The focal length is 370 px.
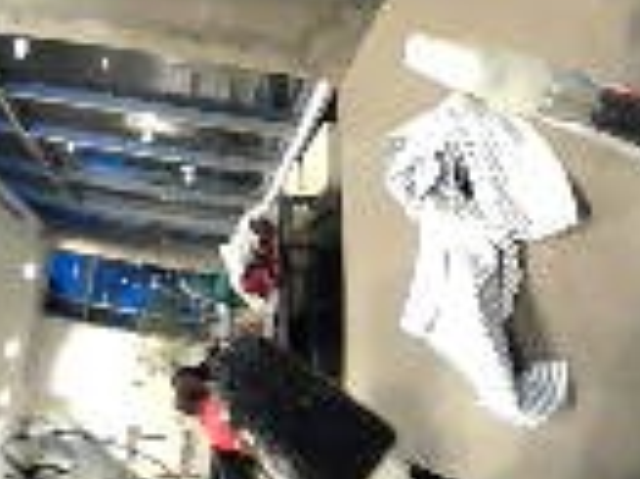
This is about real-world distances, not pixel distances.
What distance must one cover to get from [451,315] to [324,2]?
167.4cm

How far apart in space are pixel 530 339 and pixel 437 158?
9.76 inches

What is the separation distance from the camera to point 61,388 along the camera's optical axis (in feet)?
17.352

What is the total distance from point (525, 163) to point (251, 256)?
1.673 m

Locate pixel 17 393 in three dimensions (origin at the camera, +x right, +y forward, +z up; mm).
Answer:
(-4735, 4912, -2916)

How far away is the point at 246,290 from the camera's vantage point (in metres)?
1.897

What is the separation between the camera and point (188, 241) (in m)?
6.206

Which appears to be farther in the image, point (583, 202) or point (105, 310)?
point (105, 310)

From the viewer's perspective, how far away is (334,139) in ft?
7.775

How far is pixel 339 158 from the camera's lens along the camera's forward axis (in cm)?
233.1

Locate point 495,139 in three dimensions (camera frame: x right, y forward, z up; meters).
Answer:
(0.211, 0.412, 0.108)

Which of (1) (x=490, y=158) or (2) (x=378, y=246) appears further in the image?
(2) (x=378, y=246)

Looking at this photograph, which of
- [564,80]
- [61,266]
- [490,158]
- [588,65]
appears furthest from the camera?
[61,266]

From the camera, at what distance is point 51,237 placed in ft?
17.973

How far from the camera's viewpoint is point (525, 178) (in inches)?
15.49

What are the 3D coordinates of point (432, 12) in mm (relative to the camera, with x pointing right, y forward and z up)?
(223, 593, 407)

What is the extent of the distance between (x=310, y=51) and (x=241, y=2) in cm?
43.3

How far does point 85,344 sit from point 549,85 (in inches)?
282.81

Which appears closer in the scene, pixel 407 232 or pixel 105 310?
pixel 407 232

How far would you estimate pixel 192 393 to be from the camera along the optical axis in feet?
8.112

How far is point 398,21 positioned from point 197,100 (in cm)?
314.3

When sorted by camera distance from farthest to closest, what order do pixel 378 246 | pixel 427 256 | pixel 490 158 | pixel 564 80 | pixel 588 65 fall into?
pixel 378 246 → pixel 427 256 → pixel 490 158 → pixel 588 65 → pixel 564 80

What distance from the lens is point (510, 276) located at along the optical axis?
0.415 metres
